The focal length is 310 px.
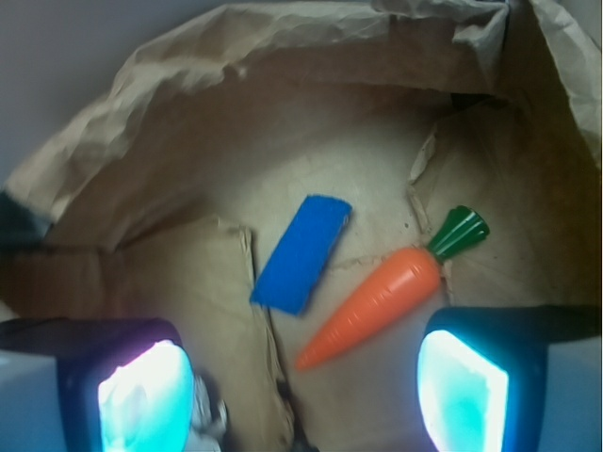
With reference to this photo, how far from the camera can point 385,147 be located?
18.5 cm

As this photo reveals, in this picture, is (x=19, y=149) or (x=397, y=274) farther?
(x=19, y=149)

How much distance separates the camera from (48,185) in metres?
0.103

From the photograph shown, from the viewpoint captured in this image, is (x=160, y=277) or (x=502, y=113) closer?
(x=502, y=113)

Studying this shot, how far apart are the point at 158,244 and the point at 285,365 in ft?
0.370

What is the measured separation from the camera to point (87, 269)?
17.6 centimetres

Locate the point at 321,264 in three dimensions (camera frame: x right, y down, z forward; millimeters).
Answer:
(19, 18, 168)

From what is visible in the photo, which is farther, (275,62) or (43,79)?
(43,79)

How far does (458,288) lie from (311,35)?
0.146 metres

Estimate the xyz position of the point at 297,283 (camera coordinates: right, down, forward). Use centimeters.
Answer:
(0.6, 2.9, 16.8)

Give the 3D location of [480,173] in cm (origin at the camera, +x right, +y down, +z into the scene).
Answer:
(10.8, -3.2, 16.8)

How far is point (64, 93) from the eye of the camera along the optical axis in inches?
9.32

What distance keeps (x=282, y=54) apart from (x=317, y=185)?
91 millimetres

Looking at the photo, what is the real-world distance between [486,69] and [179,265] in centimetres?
18.7

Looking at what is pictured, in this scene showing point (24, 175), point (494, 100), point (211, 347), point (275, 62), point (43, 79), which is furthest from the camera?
point (43, 79)

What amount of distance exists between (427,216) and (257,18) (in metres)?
0.129

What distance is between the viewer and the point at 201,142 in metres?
0.175

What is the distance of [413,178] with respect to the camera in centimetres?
16.1

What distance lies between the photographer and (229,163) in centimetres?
19.4

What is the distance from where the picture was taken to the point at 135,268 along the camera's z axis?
20.9 cm

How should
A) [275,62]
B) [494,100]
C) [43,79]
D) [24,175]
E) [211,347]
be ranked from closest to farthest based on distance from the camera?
[24,175] → [275,62] → [494,100] → [211,347] → [43,79]

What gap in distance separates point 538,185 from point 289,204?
13.8 centimetres

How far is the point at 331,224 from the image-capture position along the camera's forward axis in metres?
0.170
